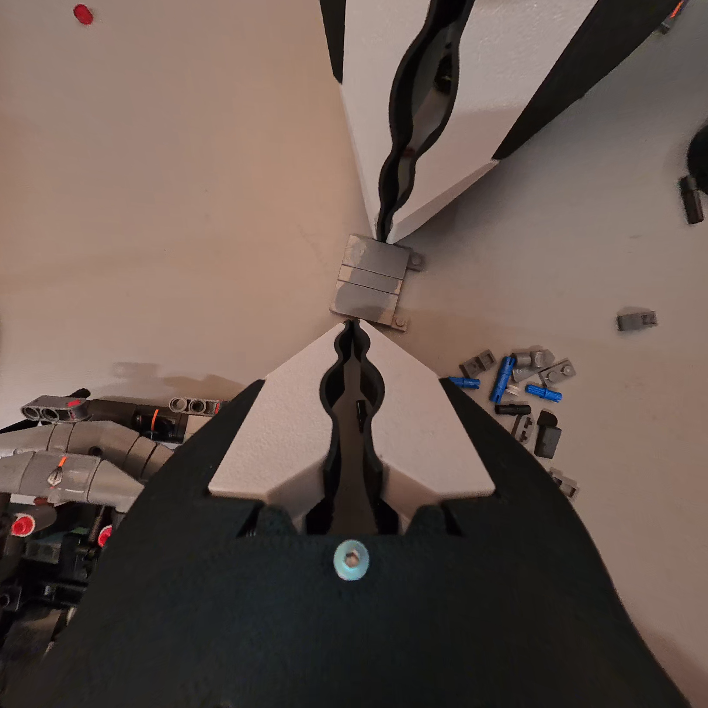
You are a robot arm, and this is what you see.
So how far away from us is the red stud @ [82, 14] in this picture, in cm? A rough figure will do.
Roughly 16 cm
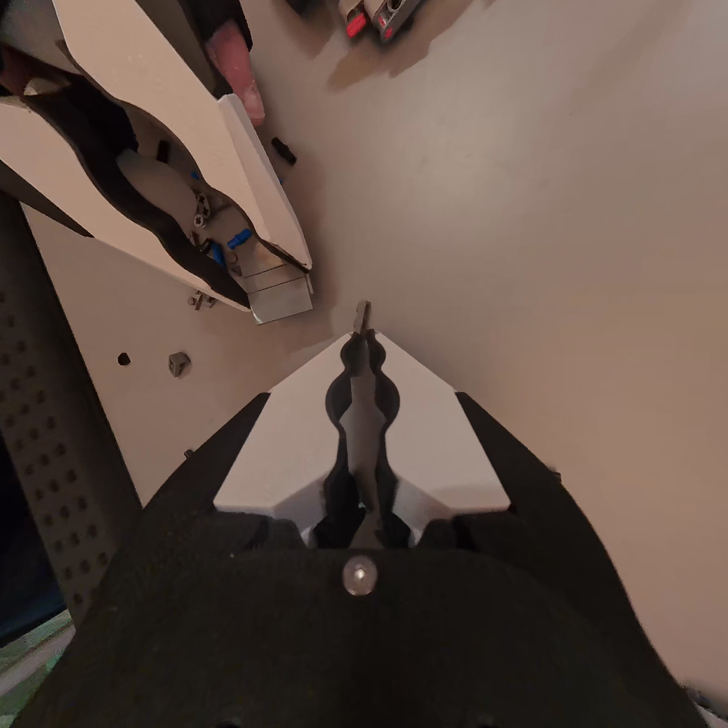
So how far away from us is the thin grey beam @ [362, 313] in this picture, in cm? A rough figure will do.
Roughly 16 cm
